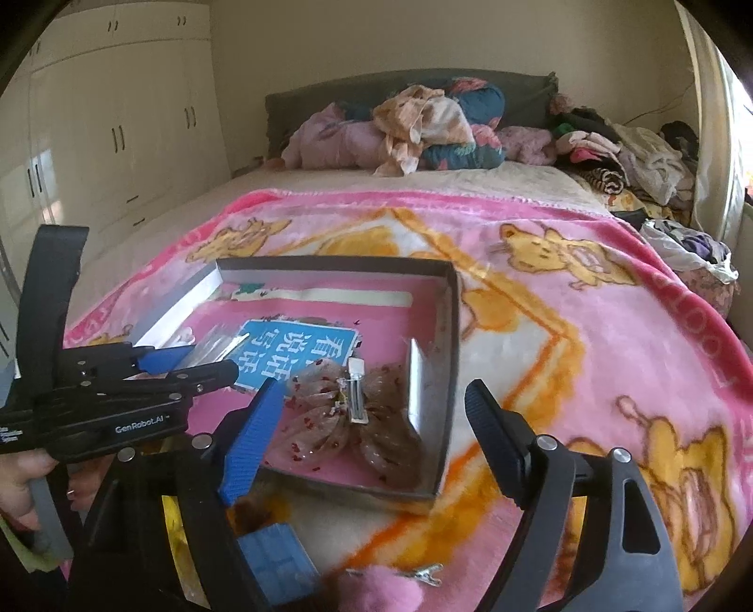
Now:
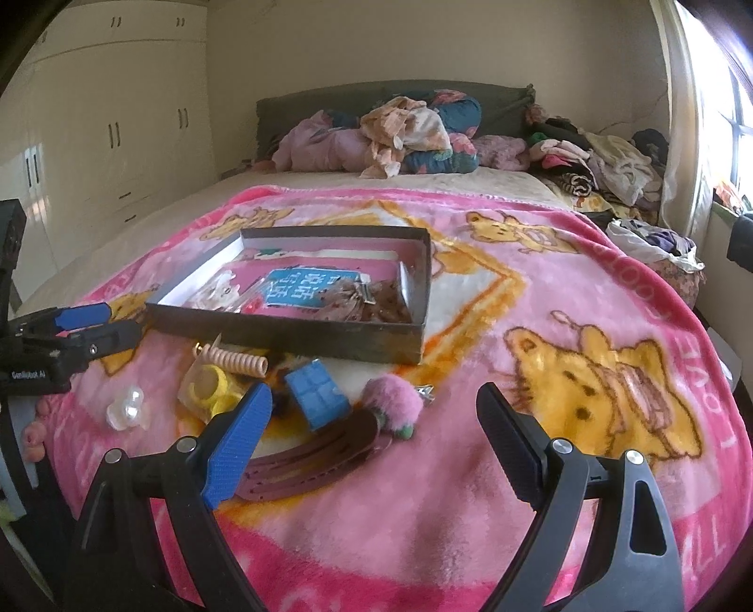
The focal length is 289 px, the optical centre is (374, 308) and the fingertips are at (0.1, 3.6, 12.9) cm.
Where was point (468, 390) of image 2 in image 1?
[493, 564]
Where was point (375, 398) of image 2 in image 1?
[348, 608]
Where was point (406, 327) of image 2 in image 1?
[411, 497]
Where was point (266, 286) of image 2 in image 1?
[235, 350]
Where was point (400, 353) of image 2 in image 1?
[402, 510]
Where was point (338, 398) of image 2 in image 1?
[301, 587]
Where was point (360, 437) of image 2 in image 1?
out of view
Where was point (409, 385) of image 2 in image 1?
[403, 581]
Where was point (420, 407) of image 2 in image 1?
[416, 605]
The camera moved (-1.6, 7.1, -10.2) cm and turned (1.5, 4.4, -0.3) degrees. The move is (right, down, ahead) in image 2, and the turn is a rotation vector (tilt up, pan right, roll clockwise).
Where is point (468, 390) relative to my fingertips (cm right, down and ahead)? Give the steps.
In image 1: (493, 564)
Lens distortion: too large to triangulate
Depth: about 19.6 cm
Right of the camera: about 6.8 cm
Down from the camera: about 5.9 cm
From the fingertips = (right, down, depth) - fingertips = (6.8, 5.9, 19.6) - (0.1, 3.6, 12.9) = (6.7, 2.3, 6.7) cm
Between the fingers? no
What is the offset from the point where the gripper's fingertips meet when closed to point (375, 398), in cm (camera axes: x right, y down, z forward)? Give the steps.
In image 1: (348, 608)
Lens distortion: too large to triangulate
Depth: about 16.6 cm
Right of the camera = (x - centre x) * depth / focal length = (375 - 374) * 16.6 / 289 = 0.1 cm
Down from the camera = (y - centre y) * depth / focal length = (398 - 308) * 16.6 / 289 = 5.2 cm
From the fingertips = (right, down, depth) - fingertips = (0.1, 5.2, 16.6) - (0.1, 3.6, 12.9) = (0.0, 1.6, 3.7) cm
Between the fingers? no
